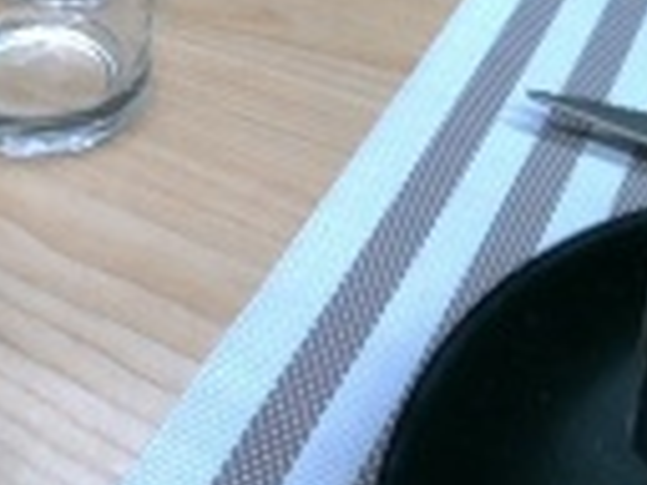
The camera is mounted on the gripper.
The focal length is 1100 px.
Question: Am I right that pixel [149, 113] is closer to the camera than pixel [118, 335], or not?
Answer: No.

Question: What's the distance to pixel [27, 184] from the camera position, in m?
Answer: It's 0.259 m away.

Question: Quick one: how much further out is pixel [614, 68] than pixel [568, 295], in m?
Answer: About 0.098 m further away.

